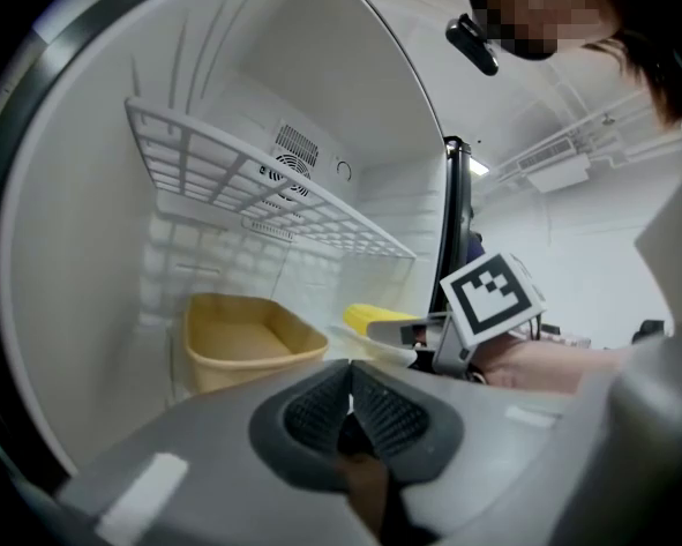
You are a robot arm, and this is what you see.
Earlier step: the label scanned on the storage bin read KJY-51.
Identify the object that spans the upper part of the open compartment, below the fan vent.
It is a white wire-style refrigerator shelf.
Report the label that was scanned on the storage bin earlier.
The label scanned on the storage bin was KJY-51.
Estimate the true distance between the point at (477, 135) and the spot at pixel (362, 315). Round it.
136 inches.
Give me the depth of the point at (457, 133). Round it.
78 inches.
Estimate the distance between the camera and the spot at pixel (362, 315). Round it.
10 inches.
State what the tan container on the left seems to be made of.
It seems to be made of plastic.
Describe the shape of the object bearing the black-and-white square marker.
A cube
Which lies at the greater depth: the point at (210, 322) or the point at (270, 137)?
The point at (270, 137).
